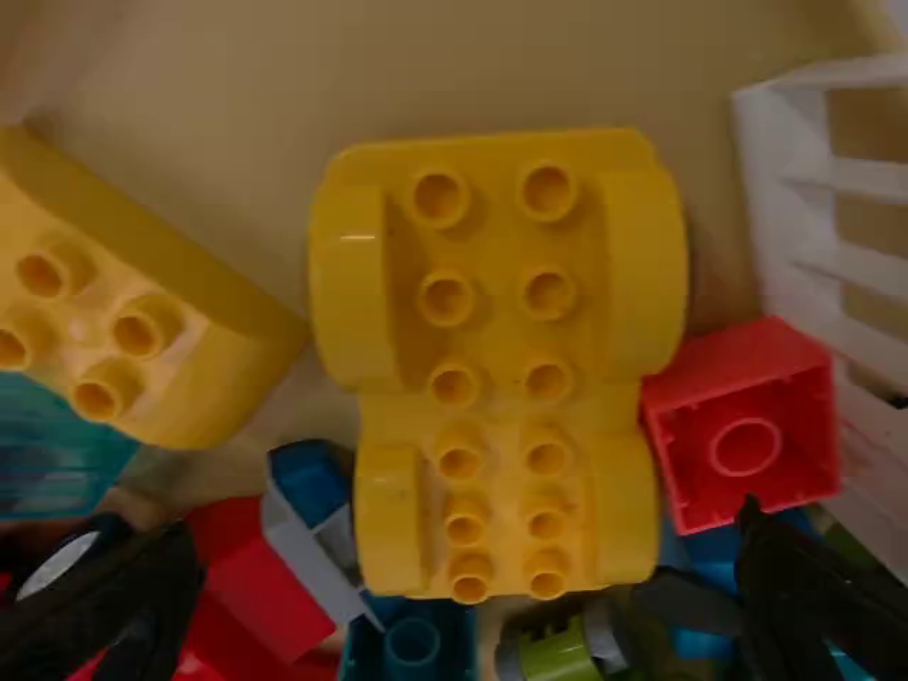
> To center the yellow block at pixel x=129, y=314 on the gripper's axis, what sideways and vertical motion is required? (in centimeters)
5.6 cm left, 3.8 cm up.
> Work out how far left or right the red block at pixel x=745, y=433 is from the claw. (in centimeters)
5.4 cm right.
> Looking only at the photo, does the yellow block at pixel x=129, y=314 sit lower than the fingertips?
No.
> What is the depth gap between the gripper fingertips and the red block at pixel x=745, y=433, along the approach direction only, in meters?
0.019 m.
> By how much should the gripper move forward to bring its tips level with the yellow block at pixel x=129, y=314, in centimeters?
1.3 cm.
